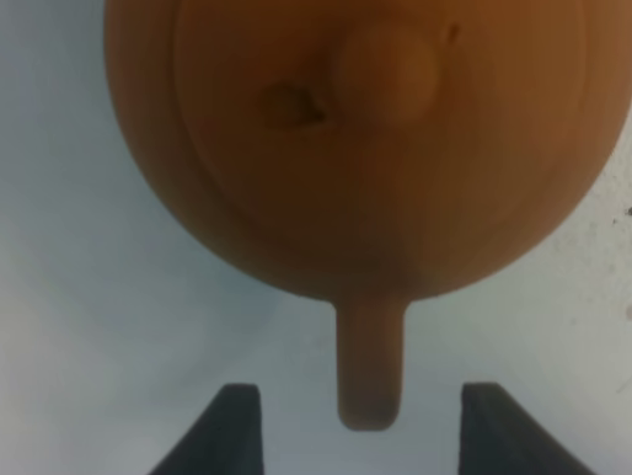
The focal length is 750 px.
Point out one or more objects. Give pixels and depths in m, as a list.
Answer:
- teapot (371,105): 0.103 m

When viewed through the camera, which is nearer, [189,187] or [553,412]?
[189,187]

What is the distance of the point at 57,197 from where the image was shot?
0.623 ft

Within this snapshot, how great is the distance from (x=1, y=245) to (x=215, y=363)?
0.208 feet

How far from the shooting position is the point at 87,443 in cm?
22.3

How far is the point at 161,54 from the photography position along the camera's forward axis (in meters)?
0.111

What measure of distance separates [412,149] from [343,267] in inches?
0.89

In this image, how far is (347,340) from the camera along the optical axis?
126 millimetres

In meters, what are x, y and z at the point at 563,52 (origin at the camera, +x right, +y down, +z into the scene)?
(0.036, -0.027, 0.108)

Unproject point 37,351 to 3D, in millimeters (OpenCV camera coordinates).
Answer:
(-76, 31, 209)

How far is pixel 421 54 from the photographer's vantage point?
0.101m

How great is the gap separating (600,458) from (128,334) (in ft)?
0.454

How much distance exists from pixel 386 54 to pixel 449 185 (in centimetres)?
2.2

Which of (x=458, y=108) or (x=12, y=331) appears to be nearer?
(x=458, y=108)

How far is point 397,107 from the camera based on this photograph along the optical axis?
10.2 cm

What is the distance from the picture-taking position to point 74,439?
22.2 cm

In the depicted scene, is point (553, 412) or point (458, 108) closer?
point (458, 108)

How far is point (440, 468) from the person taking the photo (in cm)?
22.2
